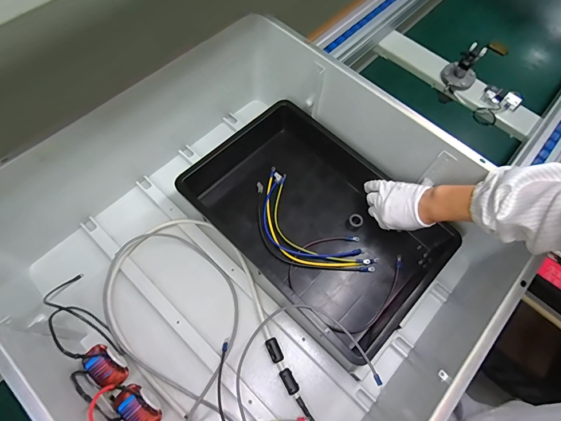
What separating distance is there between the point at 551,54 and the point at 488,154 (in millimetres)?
942

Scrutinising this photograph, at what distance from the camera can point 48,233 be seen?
0.634 metres

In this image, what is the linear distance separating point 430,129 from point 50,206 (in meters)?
0.662

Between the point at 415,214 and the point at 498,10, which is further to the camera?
the point at 498,10

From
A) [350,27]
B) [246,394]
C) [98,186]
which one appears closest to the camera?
[246,394]

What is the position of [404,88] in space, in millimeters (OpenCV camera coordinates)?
(431, -425, 1195)

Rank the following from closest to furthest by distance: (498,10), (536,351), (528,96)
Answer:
(536,351) → (528,96) → (498,10)

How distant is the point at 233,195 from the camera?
67.2 cm

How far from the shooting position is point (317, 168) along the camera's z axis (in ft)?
2.426

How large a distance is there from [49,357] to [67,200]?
11.84 inches

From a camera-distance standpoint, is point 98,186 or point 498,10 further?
point 498,10

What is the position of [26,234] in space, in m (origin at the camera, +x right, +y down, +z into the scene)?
(-0.440, 0.042, 0.601)

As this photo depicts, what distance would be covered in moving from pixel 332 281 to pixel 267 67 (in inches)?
17.43

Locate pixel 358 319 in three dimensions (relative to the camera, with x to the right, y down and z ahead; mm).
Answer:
(135, 189, 595)

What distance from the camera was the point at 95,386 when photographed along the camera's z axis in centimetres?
48.0

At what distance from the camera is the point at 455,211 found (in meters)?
0.501

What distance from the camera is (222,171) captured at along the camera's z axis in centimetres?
70.7

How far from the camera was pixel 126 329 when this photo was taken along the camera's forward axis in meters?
0.579

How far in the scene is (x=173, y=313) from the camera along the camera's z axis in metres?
0.595

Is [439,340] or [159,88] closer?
[439,340]

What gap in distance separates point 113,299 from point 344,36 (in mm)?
2051

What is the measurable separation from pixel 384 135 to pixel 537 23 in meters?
1.722

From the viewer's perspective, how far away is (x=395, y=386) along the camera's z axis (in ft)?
1.826
